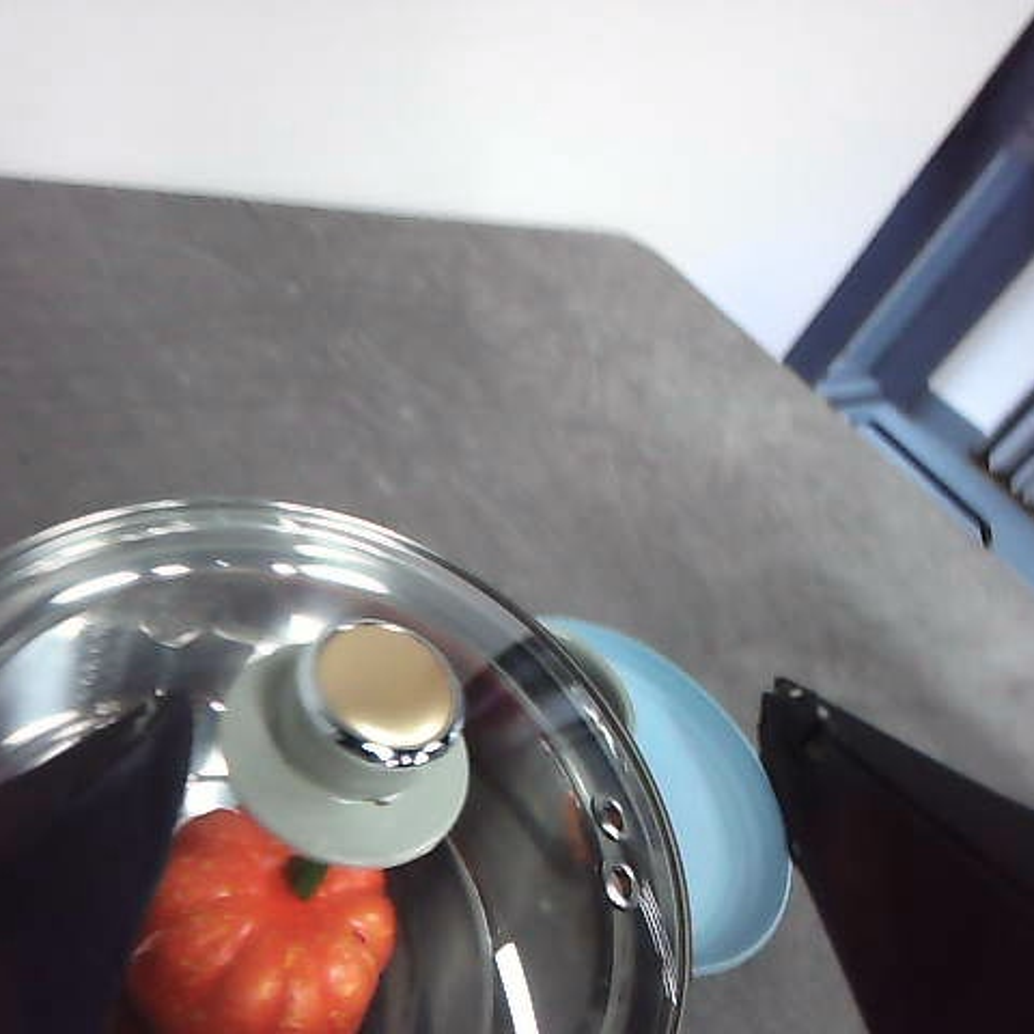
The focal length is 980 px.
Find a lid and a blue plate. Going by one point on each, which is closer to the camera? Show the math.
Lid: at (567, 873), depth: about 33.9 cm
Blue plate: at (703, 763), depth: about 55.9 cm
Comparison: 33.9 < 55.9
Closer: lid
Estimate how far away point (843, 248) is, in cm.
142.0
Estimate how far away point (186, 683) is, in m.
0.350
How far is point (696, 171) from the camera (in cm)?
112.1
